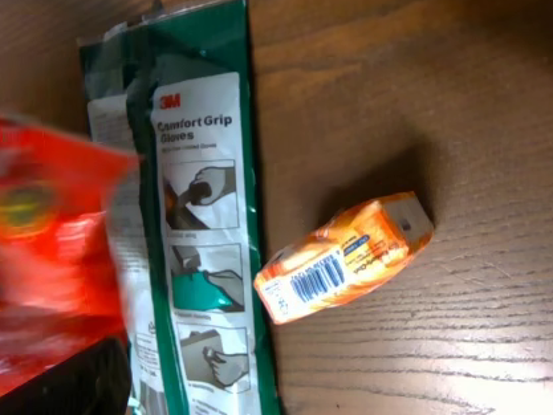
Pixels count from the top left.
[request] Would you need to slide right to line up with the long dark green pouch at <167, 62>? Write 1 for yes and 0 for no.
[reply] 0
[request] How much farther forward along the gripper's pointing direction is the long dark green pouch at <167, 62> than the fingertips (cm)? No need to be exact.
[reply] 19 cm
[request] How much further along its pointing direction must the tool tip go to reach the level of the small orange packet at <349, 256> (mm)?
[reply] 77 mm
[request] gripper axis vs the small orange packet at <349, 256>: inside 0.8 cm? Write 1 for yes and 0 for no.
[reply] 0
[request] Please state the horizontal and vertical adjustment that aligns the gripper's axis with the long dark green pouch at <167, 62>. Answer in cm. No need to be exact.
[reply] left 10 cm / up 4 cm
